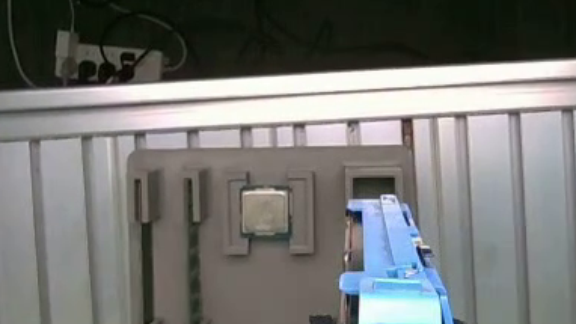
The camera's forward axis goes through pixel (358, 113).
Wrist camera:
<question>Hey, could you tell me where the processor chip sits relative to the gripper camera? Give me x, y, z in m, with the axes defined as x right, y down, z forward.</question>
<answer>(-0.067, 0.073, 0.425)</answer>
